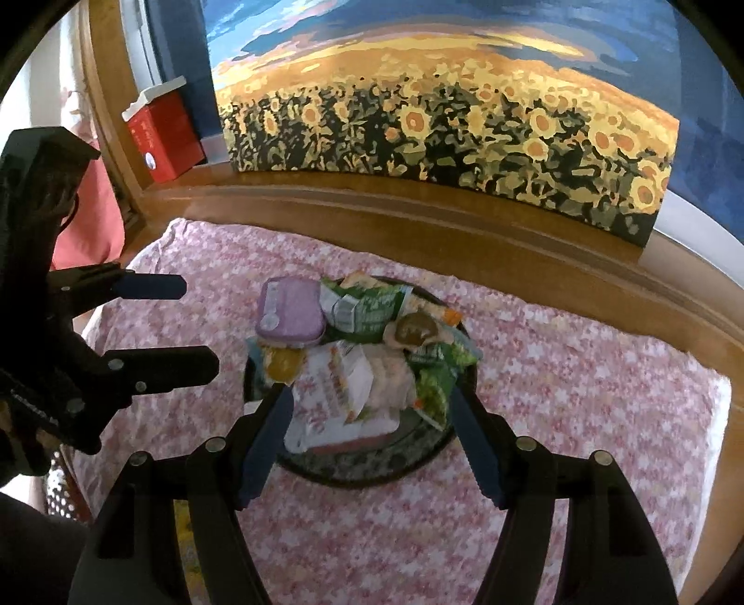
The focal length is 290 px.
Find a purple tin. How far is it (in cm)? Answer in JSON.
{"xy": [288, 310], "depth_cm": 19.1}
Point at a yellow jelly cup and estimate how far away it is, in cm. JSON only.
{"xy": [282, 363], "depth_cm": 18.9}
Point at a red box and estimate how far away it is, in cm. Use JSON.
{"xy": [162, 135], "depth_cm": 37.1}
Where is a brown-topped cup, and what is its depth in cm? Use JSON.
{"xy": [413, 328], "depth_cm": 17.6}
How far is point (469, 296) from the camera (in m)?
0.226
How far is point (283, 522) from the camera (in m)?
0.147
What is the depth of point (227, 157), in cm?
46.3
